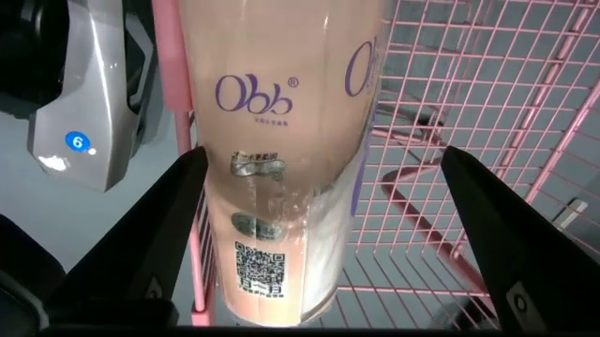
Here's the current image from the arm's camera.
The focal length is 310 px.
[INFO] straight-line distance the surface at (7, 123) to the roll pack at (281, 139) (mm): 1006
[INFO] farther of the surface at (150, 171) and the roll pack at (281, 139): surface at (150, 171)
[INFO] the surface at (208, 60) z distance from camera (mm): 110
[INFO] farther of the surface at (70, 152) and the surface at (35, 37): surface at (70, 152)
